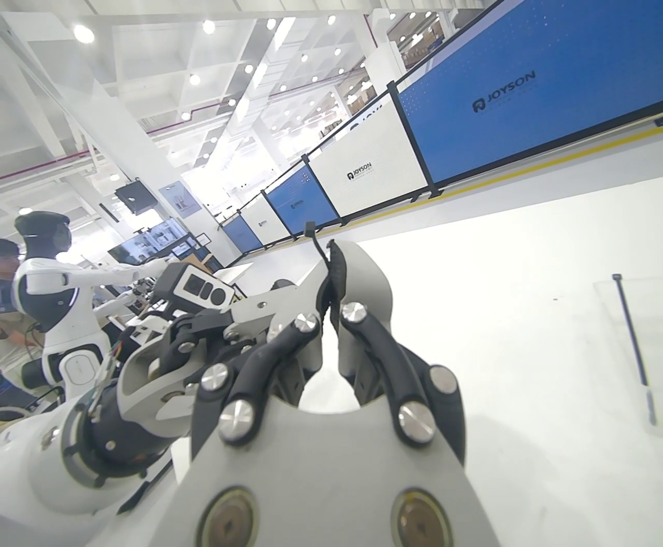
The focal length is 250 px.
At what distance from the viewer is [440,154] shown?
2.174 meters

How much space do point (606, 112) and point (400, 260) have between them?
2156mm

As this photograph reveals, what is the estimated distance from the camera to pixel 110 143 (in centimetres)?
382.3

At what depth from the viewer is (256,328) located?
0.150 metres

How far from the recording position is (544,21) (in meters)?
1.406

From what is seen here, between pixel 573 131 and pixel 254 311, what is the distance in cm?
246.9

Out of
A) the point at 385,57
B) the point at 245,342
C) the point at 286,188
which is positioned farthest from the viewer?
the point at 385,57

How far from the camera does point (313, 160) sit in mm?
2979

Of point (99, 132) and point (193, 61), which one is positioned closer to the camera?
point (99, 132)

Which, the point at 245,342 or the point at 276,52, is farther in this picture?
the point at 276,52

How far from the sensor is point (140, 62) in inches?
160.37

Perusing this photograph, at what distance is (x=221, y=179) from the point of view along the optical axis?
5713 millimetres

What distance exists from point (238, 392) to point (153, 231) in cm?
531.1

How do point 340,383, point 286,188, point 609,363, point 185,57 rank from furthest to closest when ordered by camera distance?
point 185,57
point 286,188
point 340,383
point 609,363

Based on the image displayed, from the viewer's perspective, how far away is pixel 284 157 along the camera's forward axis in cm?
580.7

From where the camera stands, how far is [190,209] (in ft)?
15.348

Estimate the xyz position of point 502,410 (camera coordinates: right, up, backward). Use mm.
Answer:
(132, -118, -185)

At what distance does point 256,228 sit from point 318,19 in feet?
14.186

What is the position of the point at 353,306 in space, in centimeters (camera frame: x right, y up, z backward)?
(0.7, -1.6, -8.6)

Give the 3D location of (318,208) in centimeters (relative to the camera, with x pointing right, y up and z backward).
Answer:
(-25.5, 79.8, -345.3)

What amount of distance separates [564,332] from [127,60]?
645.3cm

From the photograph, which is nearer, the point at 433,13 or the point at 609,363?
the point at 609,363

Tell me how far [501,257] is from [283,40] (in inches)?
241.33
